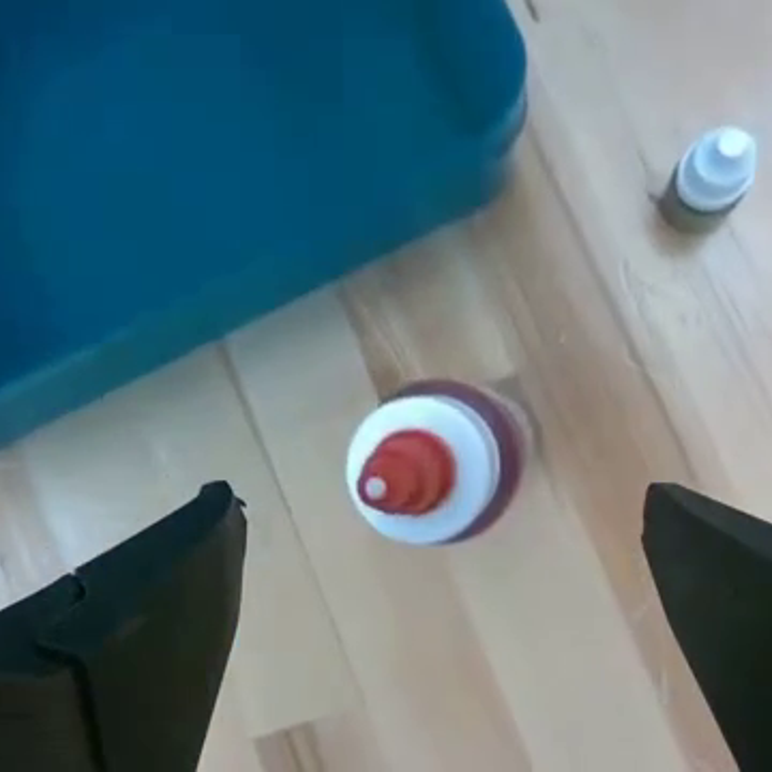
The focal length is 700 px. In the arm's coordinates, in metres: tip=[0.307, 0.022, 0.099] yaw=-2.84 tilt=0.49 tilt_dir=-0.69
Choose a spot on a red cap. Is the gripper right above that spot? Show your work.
Red cap: at (408, 468)
Going straight down, the gripper lands at: (462, 499)
Gap right in the image ≈ -0.006 m
Gap up in the image ≈ 0.006 m
Image right, in the arm's axes = (cos(yaw), sin(yaw)) = (cos(-2.84), sin(-2.84)) = (-0.955, -0.297)
Image up, in the arm's axes = (-sin(yaw), cos(yaw)) = (0.297, -0.955)
Move = gap right × image right + gap up × image up = -0.006 × (-0.955, -0.297) + 0.006 × (0.297, -0.955) = (0.008, -0.004) m
Goal = tip + move = (0.307, 0.022) + (0.008, -0.004) = (0.315, 0.018) m
Distance to move = √(0.008² + (-0.004)²) = 0.009 m
Lined up (within 0.02 m)? 0.009 < 0.02, so yes
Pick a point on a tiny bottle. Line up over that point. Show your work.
Tiny bottle: at (713, 174)
Going straight down, the gripper lands at: (462, 499)
Gap right in the image ≈ 0.052 m
Gap up in the image ≈ 0.073 m
Image right, in the arm's axes = (cos(yaw), sin(yaw)) = (cos(-2.84), sin(-2.84)) = (-0.955, -0.297)
Image up, in the arm's axes = (-sin(yaw), cos(yaw)) = (0.297, -0.955)
Move = gap right × image right + gap up × image up = 0.052 × (-0.955, -0.297) + 0.073 × (0.297, -0.955) = (-0.028, -0.085) m
Goal = tip + move = (0.307, 0.022) + (-0.028, -0.085) = (0.279, -0.063) m
Distance to move = √((-0.028)² + (-0.085)²) = 0.089 m
Lined up before moving (within 0.02 m)? 0.089 ≥ 0.02, so no
